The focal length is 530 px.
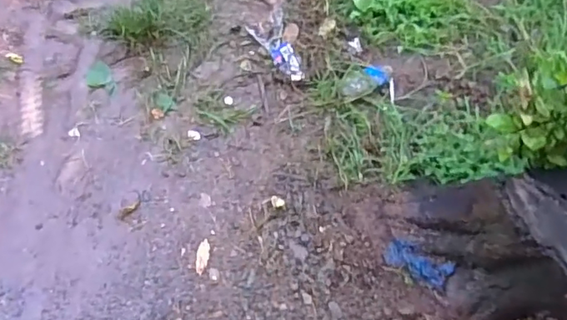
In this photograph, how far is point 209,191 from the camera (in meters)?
1.503

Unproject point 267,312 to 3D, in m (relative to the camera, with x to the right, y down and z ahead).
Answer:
(-0.045, 0.387, 1.367)

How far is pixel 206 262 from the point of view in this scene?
1.417 meters

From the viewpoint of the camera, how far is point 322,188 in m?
1.507

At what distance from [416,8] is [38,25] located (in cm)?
128.8

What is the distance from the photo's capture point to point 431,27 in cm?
185.0

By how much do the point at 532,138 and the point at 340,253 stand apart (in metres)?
0.543

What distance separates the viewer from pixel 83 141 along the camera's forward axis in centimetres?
154.7

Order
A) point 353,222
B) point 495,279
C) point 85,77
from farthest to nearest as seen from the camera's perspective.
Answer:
point 85,77, point 353,222, point 495,279

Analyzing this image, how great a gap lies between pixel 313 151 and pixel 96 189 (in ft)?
2.098

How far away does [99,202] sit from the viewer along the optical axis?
1.472m

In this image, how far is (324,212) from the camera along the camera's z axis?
1.474 metres

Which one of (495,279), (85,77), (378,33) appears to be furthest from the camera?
(378,33)

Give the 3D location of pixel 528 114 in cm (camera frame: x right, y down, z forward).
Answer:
(54.7, -10.5, 123.4)

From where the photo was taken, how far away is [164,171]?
1519mm

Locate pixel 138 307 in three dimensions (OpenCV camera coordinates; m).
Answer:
(-0.379, 0.383, 1.368)

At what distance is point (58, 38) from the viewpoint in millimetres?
1699

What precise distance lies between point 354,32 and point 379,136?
400 mm

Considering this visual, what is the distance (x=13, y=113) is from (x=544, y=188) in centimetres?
145.6

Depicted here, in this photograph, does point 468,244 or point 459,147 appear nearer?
point 468,244

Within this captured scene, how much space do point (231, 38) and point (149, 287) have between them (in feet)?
2.797

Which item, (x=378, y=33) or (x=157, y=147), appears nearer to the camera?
(x=157, y=147)

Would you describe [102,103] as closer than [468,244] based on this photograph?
No
